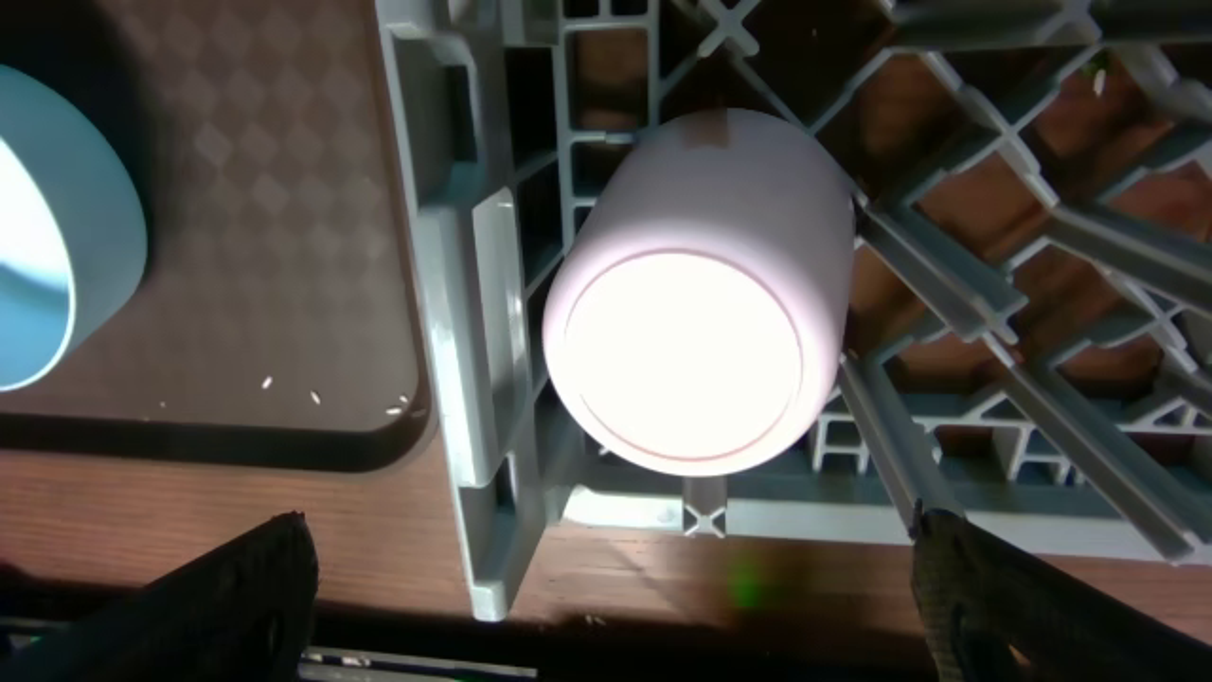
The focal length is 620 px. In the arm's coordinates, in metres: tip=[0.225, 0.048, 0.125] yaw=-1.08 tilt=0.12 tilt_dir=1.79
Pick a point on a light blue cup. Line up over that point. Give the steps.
Light blue cup: at (72, 228)
Spot straight below the gripper: (620, 439)
Gap right in the picture ≈ -0.179 m
Gap up in the picture ≈ 0.026 m
Picture right, in the arm's axes = (cos(yaw), sin(yaw)) = (cos(-1.08), sin(-1.08)) = (0.471, -0.882)
Picture up, in the arm's axes = (-sin(yaw), cos(yaw)) = (0.882, 0.471)
Move = gap right × picture right + gap up × picture up = -0.179 × (0.471, -0.882) + 0.026 × (0.882, 0.471) = (-0.061, 0.170) m
Goal = tip + move = (0.225, 0.048) + (-0.061, 0.170) = (0.164, 0.218) m
Distance to move = √((-0.061)² + 0.170²) = 0.181 m
Lined up already (within 0.02 m)? 0.181 ≥ 0.02, so no
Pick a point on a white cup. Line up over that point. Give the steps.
White cup: at (701, 294)
Spot straight below the gripper: (620, 439)
Gap right in the picture ≈ 0.015 m
Gap up in the picture ≈ 0.034 m
Picture right, in the arm's axes = (cos(yaw), sin(yaw)) = (cos(-1.08), sin(-1.08)) = (0.471, -0.882)
Picture up, in the arm's axes = (-sin(yaw), cos(yaw)) = (0.882, 0.471)
Move = gap right × picture right + gap up × picture up = 0.015 × (0.471, -0.882) + 0.034 × (0.882, 0.471) = (0.037, 0.003) m
Goal = tip + move = (0.225, 0.048) + (0.037, 0.003) = (0.262, 0.051) m
Distance to move = √(0.037² + 0.003²) = 0.037 m
Lined up already (within 0.02 m)? 0.037 ≥ 0.02, so no
